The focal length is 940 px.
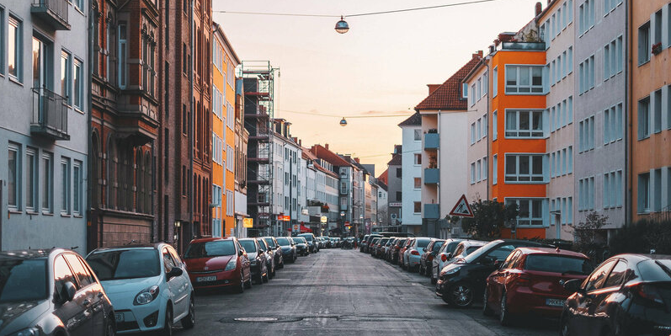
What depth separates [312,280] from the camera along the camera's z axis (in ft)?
106

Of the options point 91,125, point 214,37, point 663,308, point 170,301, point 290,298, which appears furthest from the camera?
point 214,37

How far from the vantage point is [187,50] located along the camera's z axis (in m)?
50.8

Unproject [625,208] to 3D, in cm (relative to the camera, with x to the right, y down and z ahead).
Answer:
(1107, 154, 3589)

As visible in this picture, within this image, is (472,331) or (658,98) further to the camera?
(658,98)

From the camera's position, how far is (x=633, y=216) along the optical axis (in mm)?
35391

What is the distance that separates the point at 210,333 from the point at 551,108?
41637mm

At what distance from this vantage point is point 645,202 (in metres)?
35.2

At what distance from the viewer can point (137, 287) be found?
1403 centimetres

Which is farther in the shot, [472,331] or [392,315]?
[392,315]

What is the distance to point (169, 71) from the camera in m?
45.3

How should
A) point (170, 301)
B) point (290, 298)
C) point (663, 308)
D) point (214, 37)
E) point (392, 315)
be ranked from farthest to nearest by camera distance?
point (214, 37) > point (290, 298) > point (392, 315) > point (170, 301) > point (663, 308)

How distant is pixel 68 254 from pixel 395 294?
15720mm

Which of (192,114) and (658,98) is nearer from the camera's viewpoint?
(658,98)

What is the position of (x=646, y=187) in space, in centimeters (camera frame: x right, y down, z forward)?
(1158, 72, 3508)

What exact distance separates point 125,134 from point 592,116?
854 inches

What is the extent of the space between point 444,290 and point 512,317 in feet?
14.8

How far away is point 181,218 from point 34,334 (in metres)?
39.6

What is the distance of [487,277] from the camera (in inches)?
757

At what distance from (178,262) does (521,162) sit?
41.6m

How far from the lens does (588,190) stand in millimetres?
43452

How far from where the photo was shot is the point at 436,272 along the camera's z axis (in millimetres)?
29873

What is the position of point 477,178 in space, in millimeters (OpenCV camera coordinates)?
(9810, 755, 64887)
